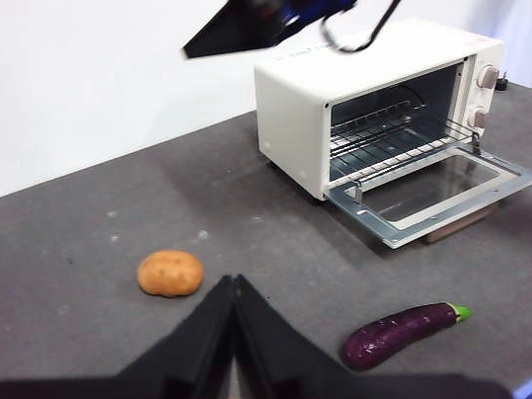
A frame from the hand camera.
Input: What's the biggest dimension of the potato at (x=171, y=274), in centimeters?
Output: 9.3 cm.
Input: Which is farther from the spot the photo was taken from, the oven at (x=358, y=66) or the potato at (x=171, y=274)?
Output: The oven.
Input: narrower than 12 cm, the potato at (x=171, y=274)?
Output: Yes.
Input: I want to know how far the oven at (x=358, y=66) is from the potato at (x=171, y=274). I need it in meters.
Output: 0.423 m.
